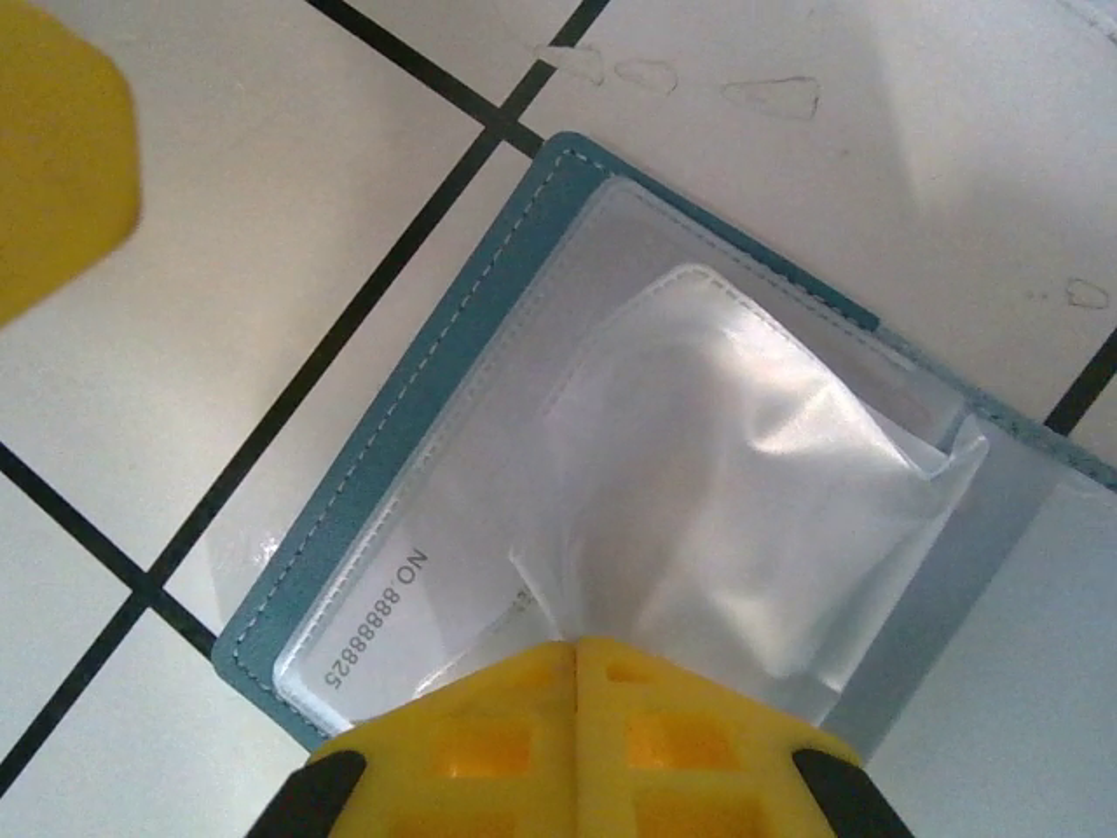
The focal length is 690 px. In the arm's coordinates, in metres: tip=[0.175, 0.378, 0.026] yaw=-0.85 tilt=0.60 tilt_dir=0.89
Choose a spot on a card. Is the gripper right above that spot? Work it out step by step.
Card: at (370, 618)
Going straight down, the gripper lands at: (583, 658)
Error right in the image ≈ -0.034 m
Error up in the image ≈ 0.006 m
Image right, in the arm's axes = (cos(yaw), sin(yaw)) = (cos(-0.85), sin(-0.85)) = (0.660, -0.751)
Image up, in the arm's axes = (-sin(yaw), cos(yaw)) = (0.751, 0.660)
Move = error right × image right + error up × image up = -0.034 × (0.660, -0.751) + 0.006 × (0.751, 0.660) = (-0.018, 0.029) m
Target = tip + move = (0.175, 0.378) + (-0.018, 0.029) = (0.157, 0.407) m
Length of the move = √((-0.018)² + 0.029²) = 0.034 m
Lined up (within 0.02 m)? 0.034 ≥ 0.02, so no
